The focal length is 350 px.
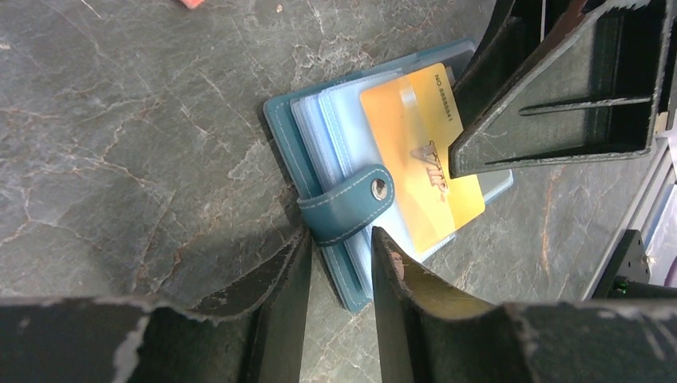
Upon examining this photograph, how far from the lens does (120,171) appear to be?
11.5 cm

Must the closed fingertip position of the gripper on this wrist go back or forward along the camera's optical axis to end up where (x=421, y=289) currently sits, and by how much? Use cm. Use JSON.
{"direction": "back", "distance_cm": 6.8}

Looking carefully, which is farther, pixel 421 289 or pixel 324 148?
pixel 324 148

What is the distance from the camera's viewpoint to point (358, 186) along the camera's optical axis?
144 mm

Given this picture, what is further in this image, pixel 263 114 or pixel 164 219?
pixel 263 114

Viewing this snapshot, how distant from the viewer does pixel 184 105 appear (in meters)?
0.127

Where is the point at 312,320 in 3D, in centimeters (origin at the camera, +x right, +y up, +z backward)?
(-1.4, -5.7, -15.4)

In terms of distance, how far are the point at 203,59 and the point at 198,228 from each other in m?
0.064

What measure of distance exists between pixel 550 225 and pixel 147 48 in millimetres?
299

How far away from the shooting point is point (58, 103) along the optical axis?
0.106 m

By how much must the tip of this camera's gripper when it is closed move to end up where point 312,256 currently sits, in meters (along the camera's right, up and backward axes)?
(-0.012, -0.010, -0.006)

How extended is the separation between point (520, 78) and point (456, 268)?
0.385 feet

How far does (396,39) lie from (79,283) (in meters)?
0.179

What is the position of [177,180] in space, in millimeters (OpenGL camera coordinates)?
(-60, 4, -125)

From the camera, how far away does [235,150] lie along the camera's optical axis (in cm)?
13.7

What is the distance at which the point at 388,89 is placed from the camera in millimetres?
161

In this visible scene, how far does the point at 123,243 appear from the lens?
11.5cm

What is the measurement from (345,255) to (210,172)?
67 mm

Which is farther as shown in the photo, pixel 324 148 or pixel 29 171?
pixel 324 148

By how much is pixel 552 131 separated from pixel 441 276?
0.100m

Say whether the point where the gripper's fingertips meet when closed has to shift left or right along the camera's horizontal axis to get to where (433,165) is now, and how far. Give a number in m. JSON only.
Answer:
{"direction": "right", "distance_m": 0.047}

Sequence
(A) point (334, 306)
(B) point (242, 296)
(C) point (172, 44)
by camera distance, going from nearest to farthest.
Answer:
1. (B) point (242, 296)
2. (C) point (172, 44)
3. (A) point (334, 306)

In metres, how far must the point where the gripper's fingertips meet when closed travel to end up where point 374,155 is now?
0.039

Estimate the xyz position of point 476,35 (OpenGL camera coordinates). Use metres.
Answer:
(0.090, 0.107, -0.233)

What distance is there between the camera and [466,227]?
8.63 inches

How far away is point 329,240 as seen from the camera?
5.58 inches

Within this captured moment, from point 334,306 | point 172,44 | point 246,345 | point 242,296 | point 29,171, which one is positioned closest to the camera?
point 246,345
